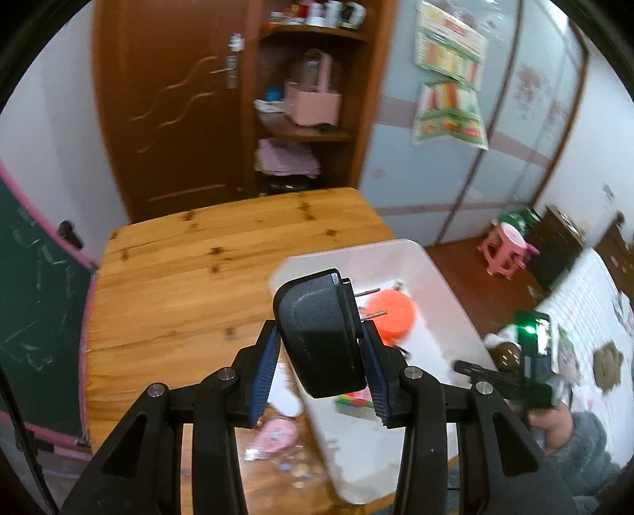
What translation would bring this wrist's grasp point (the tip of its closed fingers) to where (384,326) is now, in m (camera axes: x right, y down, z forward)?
(0.096, 0.053, 0.198)

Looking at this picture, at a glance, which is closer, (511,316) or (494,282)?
(511,316)

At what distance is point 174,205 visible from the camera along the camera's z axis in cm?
134.5

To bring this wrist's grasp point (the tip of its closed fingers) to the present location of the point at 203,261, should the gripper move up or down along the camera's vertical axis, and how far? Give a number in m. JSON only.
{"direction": "up", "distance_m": 0.040}

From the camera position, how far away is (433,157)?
3.143 ft

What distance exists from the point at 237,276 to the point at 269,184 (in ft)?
2.702

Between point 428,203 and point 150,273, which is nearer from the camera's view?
point 150,273

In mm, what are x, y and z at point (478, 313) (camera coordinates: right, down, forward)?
(966, 295, 1208)

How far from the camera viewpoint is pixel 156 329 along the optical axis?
12.47 inches

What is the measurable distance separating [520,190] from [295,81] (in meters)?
1.888

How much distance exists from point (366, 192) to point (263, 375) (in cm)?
101.4

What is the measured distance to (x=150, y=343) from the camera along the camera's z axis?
0.982 ft

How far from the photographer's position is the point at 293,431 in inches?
9.55

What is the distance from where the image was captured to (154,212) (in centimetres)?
131.7

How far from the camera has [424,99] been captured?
0.703 meters

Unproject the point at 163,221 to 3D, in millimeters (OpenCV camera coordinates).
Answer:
(-356, -99, 478)

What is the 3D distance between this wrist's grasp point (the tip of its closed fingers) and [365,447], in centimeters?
23.9

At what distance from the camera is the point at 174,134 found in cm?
102.4

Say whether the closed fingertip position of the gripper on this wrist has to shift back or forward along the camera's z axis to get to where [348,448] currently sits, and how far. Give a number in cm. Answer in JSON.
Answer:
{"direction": "forward", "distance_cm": 11.3}

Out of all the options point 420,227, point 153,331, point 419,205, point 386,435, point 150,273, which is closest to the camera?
point 386,435

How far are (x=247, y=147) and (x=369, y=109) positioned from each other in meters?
0.820

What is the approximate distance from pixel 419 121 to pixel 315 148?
1.795ft

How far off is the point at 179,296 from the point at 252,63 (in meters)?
1.178

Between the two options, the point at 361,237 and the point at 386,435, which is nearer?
the point at 386,435

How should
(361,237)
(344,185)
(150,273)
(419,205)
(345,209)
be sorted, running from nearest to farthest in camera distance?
1. (150,273)
2. (361,237)
3. (345,209)
4. (344,185)
5. (419,205)

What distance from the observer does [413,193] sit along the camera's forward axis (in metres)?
1.098

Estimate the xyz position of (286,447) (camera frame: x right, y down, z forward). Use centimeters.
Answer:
(-3.7, 21.9, 23.0)
